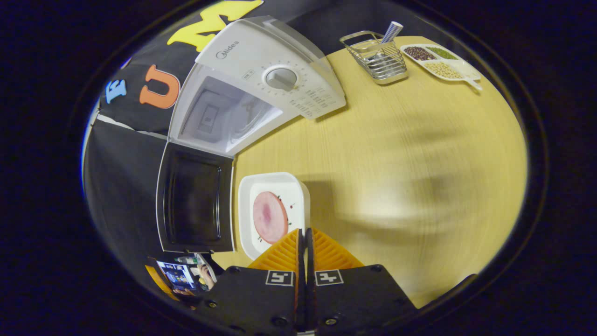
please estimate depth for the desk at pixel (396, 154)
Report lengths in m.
0.170 m

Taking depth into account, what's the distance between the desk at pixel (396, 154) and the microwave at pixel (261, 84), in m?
0.203 m

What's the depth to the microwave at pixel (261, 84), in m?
0.150 m

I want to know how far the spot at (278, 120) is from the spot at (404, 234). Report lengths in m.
0.301 m

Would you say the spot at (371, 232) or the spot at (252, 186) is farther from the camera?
The spot at (252, 186)

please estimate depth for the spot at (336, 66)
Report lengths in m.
0.266 m

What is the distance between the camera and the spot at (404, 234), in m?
0.136 m

